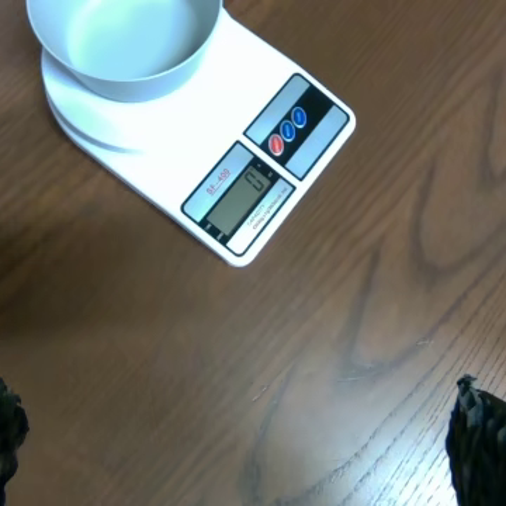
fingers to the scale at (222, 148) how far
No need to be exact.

26 cm

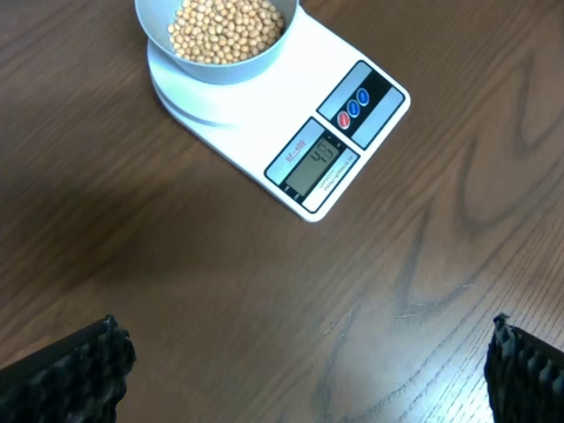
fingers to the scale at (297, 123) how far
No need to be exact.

26 cm

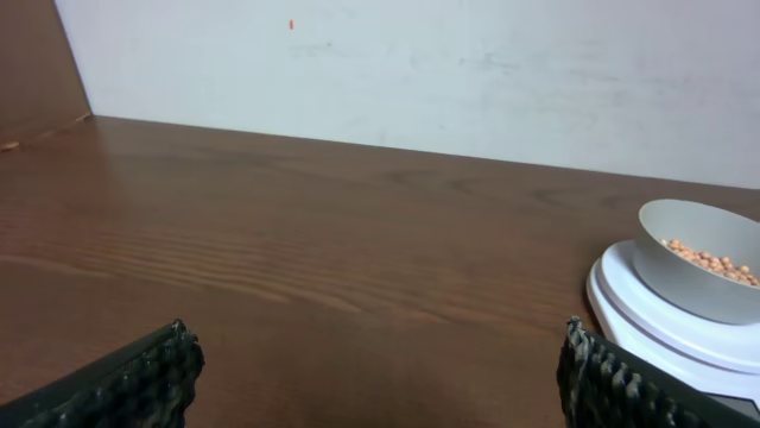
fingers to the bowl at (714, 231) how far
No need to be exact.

39 cm

